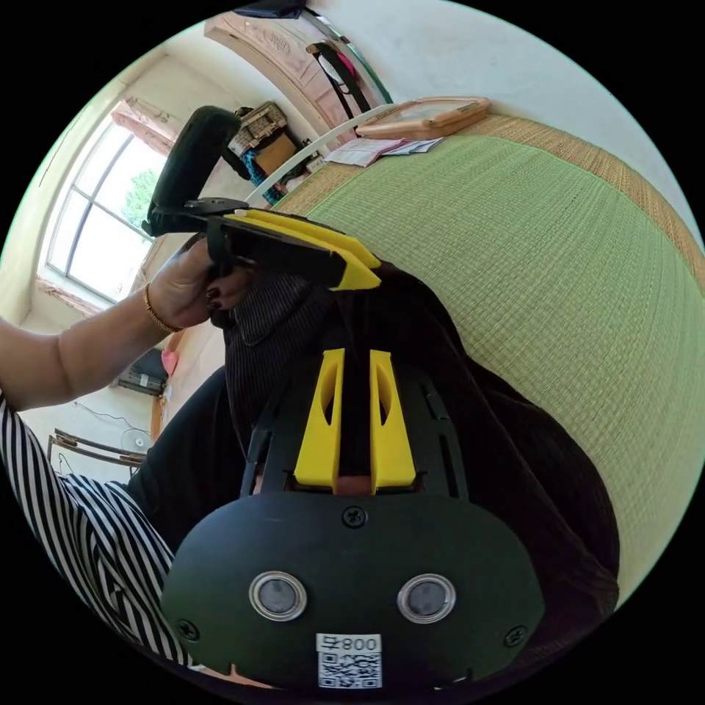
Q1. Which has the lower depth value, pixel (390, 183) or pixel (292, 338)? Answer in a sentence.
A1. Pixel (390, 183) and pixel (292, 338) differ in depth, and the closer of them is pixel (292, 338).

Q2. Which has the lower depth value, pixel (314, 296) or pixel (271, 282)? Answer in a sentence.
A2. Pixel (314, 296) and pixel (271, 282) differ in depth, and the closer of them is pixel (314, 296).

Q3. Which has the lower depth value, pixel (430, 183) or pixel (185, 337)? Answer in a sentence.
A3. Pixel (430, 183) and pixel (185, 337) differ in depth, and the closer of them is pixel (430, 183).

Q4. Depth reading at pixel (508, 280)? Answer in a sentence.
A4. The distance from the camera to pixel (508, 280) is 0.198 metres.

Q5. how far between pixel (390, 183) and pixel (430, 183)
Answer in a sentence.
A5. From pixel (390, 183) to pixel (430, 183) it is 0.104 metres.

